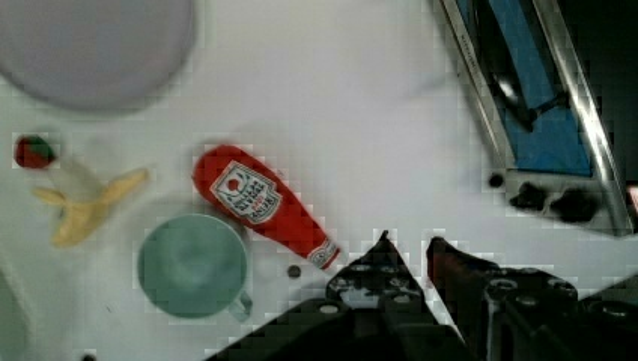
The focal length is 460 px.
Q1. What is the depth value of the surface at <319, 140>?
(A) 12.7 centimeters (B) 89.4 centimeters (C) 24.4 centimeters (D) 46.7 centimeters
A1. D

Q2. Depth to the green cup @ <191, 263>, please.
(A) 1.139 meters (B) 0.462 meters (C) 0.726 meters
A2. B

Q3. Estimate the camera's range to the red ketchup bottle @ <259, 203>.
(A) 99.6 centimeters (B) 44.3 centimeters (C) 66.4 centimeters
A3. B

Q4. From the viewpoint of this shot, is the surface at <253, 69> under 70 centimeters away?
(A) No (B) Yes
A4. B

